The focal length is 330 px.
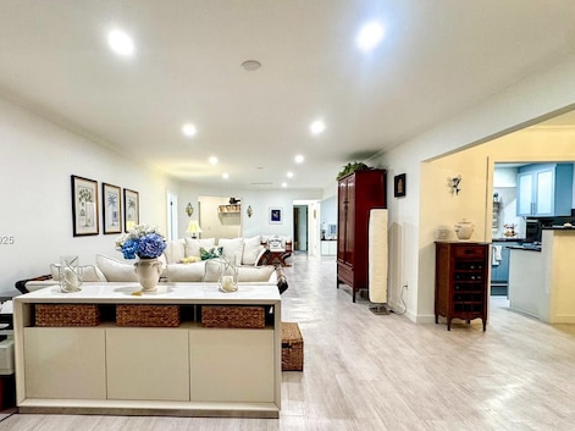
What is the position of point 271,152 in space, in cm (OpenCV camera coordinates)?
(-31, -103, 558)

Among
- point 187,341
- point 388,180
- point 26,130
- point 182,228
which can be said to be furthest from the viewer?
point 182,228

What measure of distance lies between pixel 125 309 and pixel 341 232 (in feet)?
15.9

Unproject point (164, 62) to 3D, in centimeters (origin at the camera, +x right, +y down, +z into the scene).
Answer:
(-90, -108, 234)

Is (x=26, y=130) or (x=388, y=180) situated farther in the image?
(x=388, y=180)

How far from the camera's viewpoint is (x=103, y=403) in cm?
207

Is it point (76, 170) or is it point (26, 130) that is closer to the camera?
point (26, 130)

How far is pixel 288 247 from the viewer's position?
11659 mm

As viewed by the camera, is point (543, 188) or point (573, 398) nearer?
point (573, 398)

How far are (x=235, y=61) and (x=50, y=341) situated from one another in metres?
2.39

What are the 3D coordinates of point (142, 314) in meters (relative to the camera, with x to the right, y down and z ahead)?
(-1.03, 0.70, 2.16)

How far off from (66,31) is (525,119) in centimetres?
329

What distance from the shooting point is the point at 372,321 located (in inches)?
177

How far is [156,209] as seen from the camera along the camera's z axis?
23.9 feet

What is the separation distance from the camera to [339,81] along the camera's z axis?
2792 millimetres

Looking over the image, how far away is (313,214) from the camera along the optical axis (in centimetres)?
1287

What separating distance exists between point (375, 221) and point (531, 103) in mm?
2598

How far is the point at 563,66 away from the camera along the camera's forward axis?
2554 mm

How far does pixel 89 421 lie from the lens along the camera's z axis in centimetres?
196

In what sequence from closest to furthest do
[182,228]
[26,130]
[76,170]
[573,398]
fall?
1. [573,398]
2. [26,130]
3. [76,170]
4. [182,228]

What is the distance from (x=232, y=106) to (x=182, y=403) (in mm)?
2666

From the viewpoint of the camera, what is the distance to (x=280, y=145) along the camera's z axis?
5.13 m

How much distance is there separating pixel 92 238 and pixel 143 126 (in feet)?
5.74
